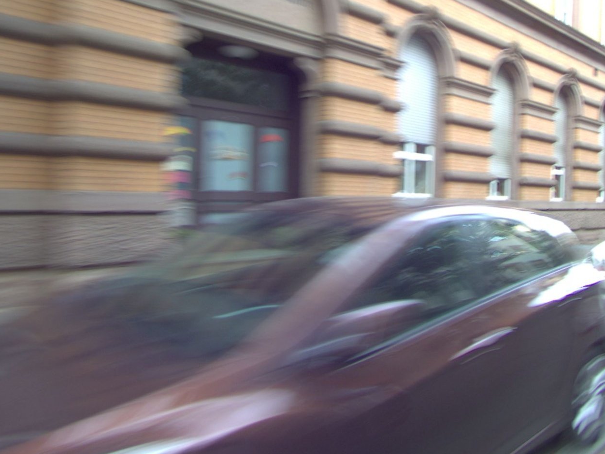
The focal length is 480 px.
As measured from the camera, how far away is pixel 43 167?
533 cm

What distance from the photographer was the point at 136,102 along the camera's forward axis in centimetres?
556

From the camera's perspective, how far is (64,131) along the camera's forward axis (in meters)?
5.41

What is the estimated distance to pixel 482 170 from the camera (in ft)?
34.6

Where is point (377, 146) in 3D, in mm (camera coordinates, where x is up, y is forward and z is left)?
(1386, 8519, -1357)

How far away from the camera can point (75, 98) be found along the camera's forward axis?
5214 millimetres

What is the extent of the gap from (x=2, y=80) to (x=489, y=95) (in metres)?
9.31

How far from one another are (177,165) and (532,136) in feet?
30.0

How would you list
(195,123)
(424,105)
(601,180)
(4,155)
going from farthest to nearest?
(601,180) > (424,105) > (195,123) > (4,155)

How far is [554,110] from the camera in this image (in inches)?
492

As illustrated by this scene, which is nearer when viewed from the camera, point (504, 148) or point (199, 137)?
point (199, 137)

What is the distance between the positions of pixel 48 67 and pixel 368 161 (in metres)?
4.69

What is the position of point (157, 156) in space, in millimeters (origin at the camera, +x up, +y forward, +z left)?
(809, 5780, 1725)

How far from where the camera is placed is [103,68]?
539 centimetres

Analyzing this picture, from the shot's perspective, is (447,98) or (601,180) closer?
(447,98)

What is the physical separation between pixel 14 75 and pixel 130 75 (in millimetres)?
1136

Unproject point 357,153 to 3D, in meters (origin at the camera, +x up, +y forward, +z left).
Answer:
(1.16, 7.84, -0.91)

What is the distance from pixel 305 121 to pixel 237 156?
1276mm

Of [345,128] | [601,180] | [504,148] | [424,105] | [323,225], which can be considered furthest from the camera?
[601,180]

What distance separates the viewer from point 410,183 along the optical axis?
35.0ft

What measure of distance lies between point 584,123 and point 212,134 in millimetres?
11710

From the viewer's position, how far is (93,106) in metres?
5.34

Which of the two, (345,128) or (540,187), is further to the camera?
(540,187)
